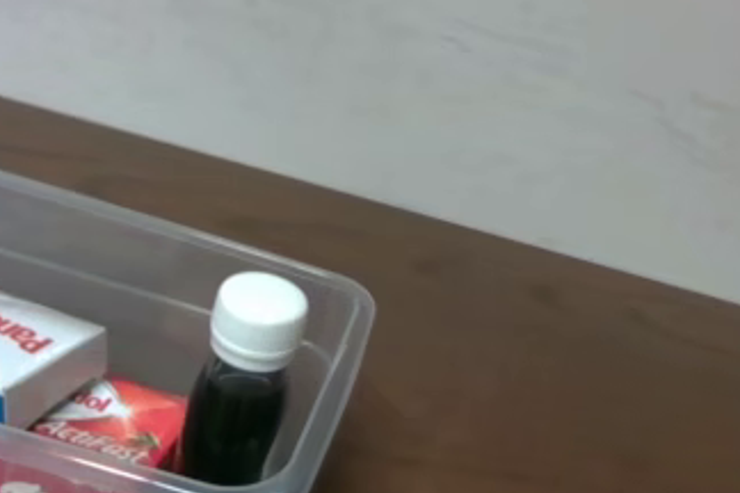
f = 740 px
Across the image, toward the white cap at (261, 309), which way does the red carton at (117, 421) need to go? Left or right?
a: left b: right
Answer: b
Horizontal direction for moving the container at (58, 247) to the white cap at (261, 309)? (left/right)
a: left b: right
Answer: b
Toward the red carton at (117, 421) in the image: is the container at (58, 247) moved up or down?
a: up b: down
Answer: b
